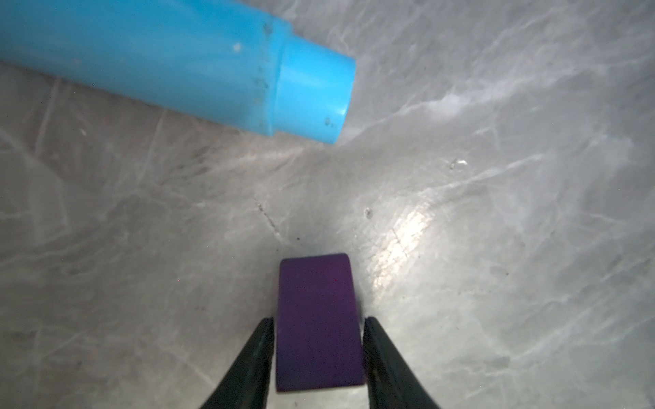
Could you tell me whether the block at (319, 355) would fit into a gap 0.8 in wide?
nope

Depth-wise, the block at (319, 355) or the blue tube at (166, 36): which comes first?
the blue tube

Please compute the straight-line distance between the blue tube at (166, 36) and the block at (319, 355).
9.9 cm

